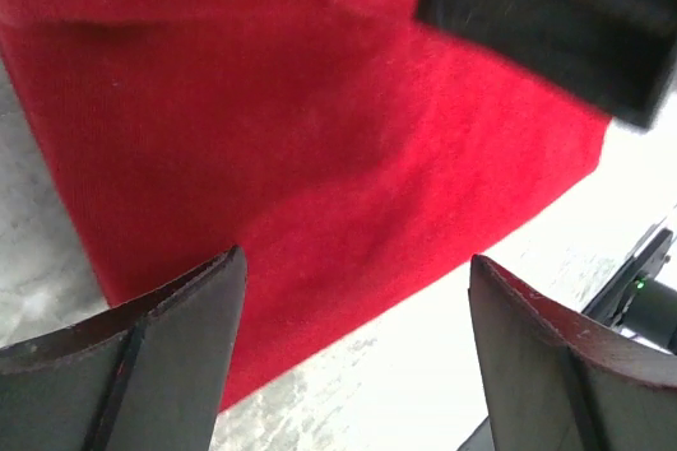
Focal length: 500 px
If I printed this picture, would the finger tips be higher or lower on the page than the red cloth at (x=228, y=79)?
lower

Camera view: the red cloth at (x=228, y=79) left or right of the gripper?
left

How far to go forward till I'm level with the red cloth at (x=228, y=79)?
2.5 centimeters

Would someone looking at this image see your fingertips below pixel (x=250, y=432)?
no

